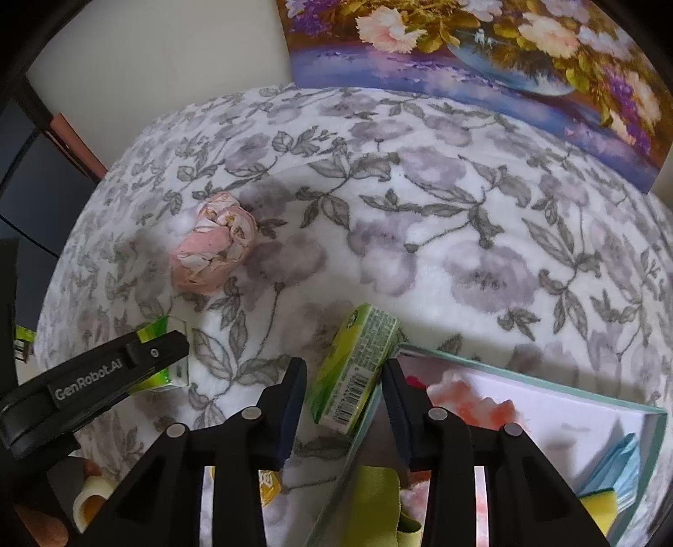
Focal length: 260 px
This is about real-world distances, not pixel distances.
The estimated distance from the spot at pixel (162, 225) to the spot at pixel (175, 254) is 90 millimeters.
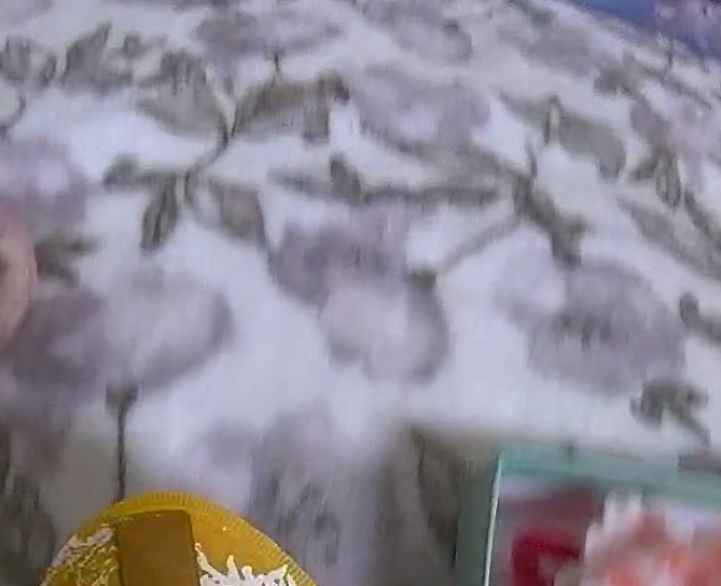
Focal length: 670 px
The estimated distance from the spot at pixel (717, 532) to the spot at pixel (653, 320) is 107 millimeters.
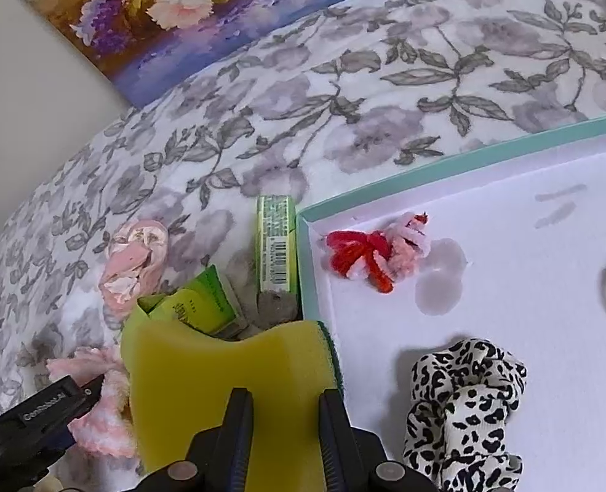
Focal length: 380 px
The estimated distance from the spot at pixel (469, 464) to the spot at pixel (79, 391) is 215 millimeters.
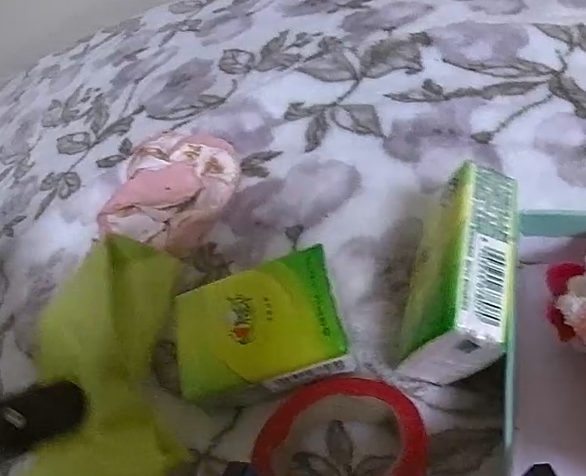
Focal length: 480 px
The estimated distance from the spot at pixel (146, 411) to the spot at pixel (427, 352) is 101 millimeters.
